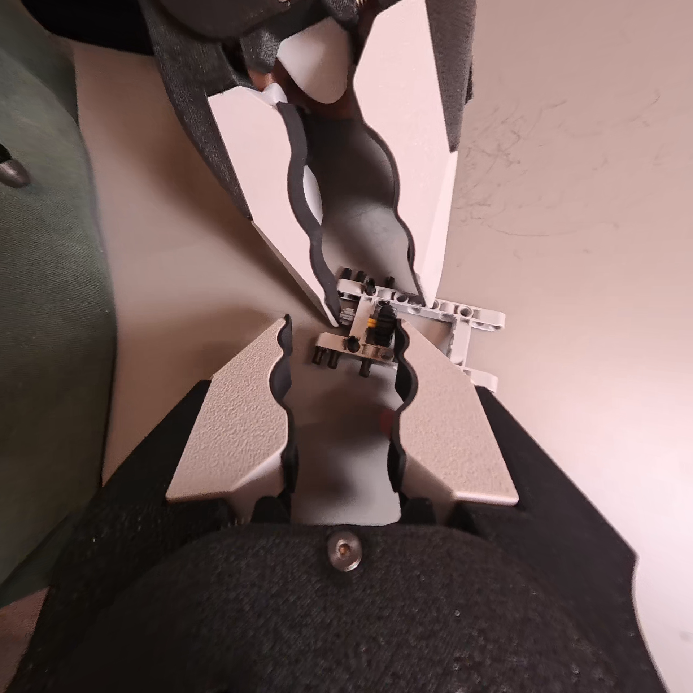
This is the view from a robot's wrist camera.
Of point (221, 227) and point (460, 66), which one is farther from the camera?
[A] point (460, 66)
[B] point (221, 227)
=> B
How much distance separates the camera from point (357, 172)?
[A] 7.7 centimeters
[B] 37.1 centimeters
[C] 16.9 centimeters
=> C
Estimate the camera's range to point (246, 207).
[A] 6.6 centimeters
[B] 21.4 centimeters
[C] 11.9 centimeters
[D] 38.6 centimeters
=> C
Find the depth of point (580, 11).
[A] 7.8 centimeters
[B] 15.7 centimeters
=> B
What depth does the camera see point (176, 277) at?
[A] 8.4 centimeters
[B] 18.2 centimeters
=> B
